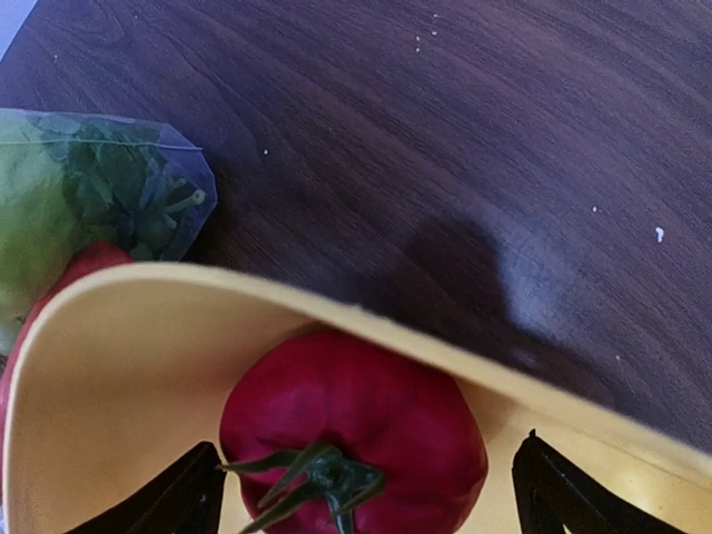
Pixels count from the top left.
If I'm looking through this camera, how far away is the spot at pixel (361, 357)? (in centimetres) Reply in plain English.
About 9.0 cm.

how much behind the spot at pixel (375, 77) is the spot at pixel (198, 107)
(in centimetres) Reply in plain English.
Just about 2.7 cm.

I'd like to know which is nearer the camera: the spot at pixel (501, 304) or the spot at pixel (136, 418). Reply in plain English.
That's the spot at pixel (136, 418).

